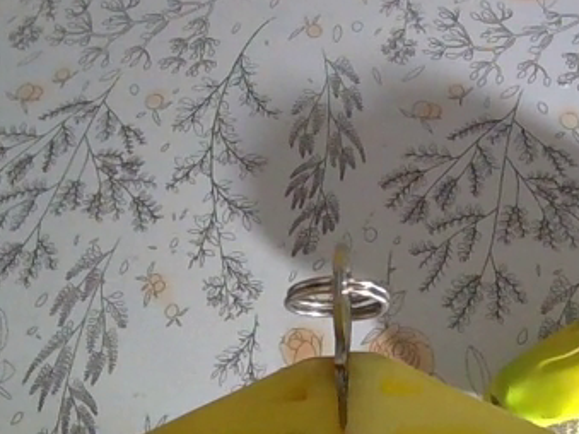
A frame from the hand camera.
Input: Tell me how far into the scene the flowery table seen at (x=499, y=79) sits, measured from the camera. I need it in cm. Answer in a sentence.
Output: Relative to the camera, the flowery table seen at (x=499, y=79) sits at a depth of 31.6 centimeters.
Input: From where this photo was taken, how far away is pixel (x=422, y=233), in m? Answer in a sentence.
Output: The distance between the lens and pixel (x=422, y=233) is 0.289 meters.
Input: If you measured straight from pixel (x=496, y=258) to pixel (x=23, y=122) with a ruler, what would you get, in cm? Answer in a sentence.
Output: Measured in 3D, the distance from pixel (x=496, y=258) to pixel (x=23, y=122) is 23.8 centimeters.
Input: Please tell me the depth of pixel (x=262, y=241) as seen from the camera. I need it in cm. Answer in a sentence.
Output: In this image, the depth of pixel (x=262, y=241) is roughly 29.7 centimeters.
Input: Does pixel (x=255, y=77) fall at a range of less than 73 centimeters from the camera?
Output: yes
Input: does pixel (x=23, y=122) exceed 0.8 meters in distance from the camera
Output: no
